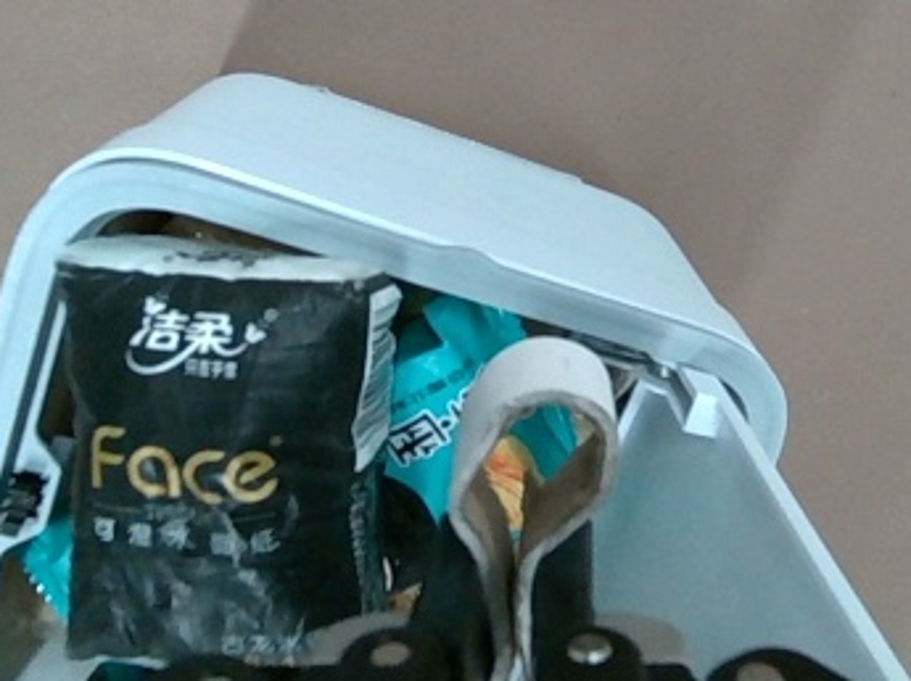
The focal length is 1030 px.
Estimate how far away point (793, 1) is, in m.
0.30
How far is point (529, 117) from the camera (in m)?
0.30
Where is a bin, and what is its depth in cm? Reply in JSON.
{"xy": [708, 547], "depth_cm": 19.0}
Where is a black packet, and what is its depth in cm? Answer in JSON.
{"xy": [233, 370], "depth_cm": 17.3}
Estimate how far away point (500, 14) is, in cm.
29.2
